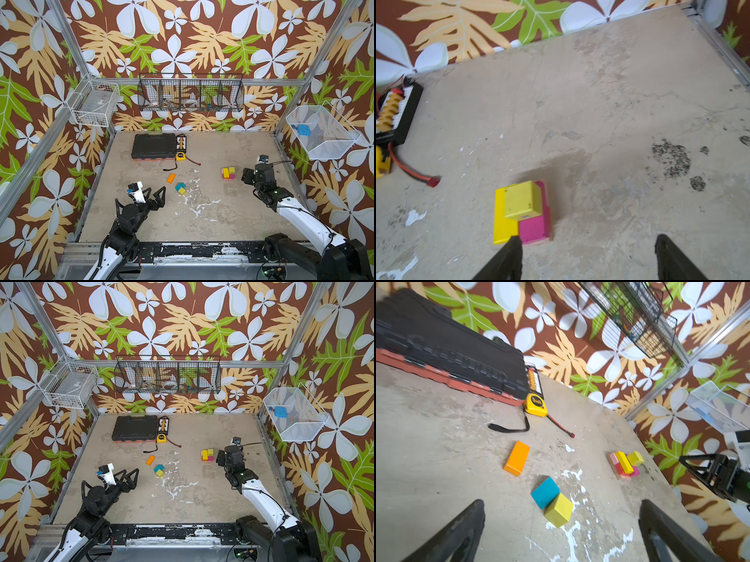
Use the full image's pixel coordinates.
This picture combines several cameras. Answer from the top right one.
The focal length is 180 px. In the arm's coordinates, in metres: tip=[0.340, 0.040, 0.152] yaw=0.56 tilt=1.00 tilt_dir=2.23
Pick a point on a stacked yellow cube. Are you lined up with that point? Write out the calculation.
Stacked yellow cube: pixel (521, 201)
Spot straight below the gripper: (604, 251)
Error right in the picture ~ -0.075 m
Error up in the picture ~ 0.040 m
Picture right, in the arm's axes = (cos(yaw), sin(yaw)) = (cos(0.56), sin(0.56)) = (0.847, 0.531)
Picture up, in the arm's axes = (-sin(yaw), cos(yaw)) = (-0.531, 0.847)
Move = error right * picture right + error up * picture up = -0.075 * (0.847, 0.531) + 0.040 * (-0.531, 0.847) = (-0.085, -0.006) m
New position = tip + move = (0.340, 0.040) + (-0.085, -0.006) = (0.255, 0.034) m
Distance to move = sqrt((-0.085)**2 + (-0.006)**2) = 0.085 m
Lined up (within 0.02 m)? 0.085 >= 0.02, so no
